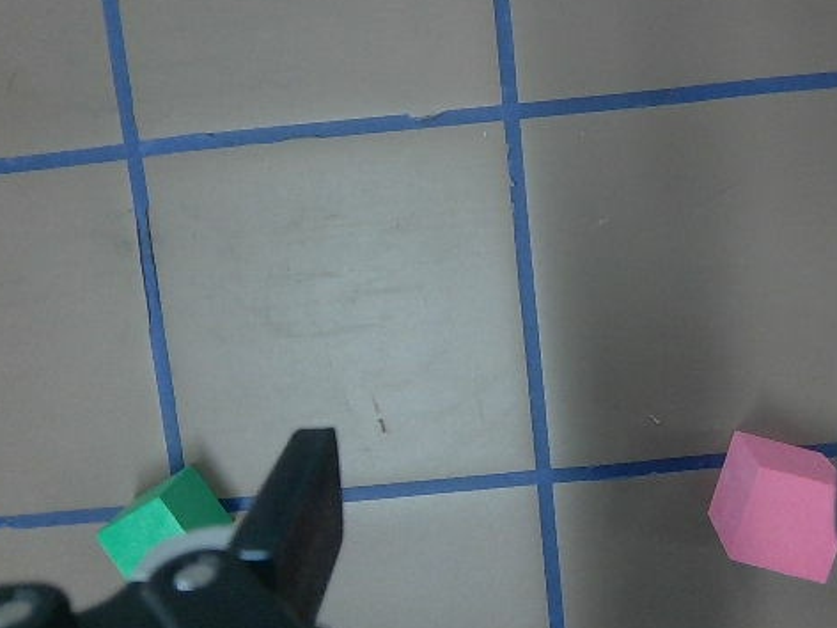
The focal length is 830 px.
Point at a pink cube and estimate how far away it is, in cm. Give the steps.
Location: (775, 506)
Endpoints: (763, 567), (794, 445)
Size in pixels = sqrt((794 - 763)^2 + (567 - 445)^2) = 126 px
Actual size ≈ 7.5 cm
Depth = focal length * actual size / size in pixels = 830 * 7.5 / 126 = 49.4 cm
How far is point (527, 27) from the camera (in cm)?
50.4
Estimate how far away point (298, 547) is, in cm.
12.0
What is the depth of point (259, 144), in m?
0.513
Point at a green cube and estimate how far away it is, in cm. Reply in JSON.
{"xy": [160, 520], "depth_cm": 49.4}
